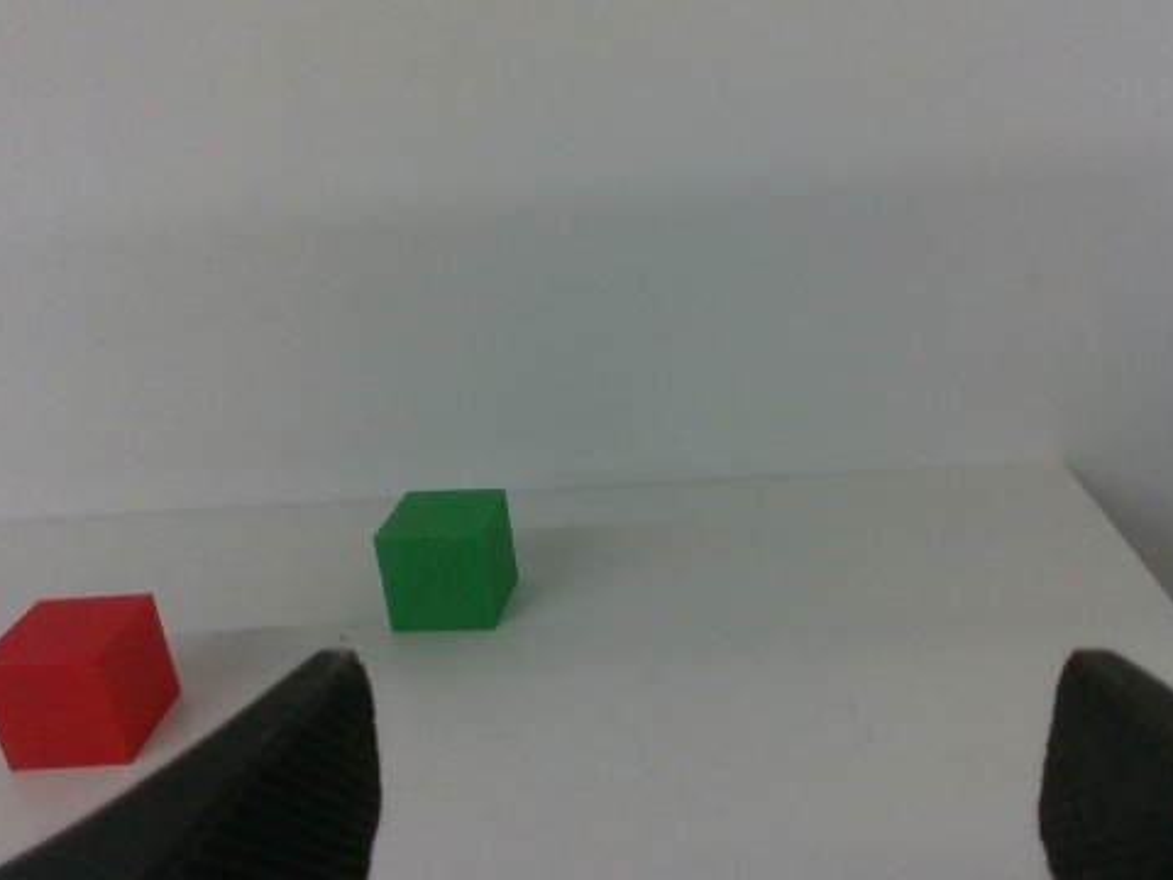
breadth of the green cube at (443, 539) (cm): 7
